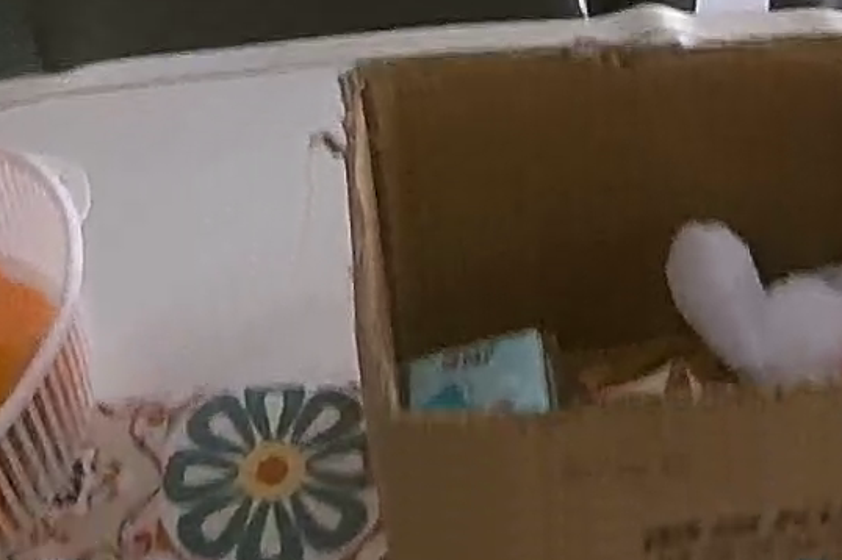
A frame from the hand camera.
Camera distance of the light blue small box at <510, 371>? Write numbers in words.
three hundred forty-nine millimetres
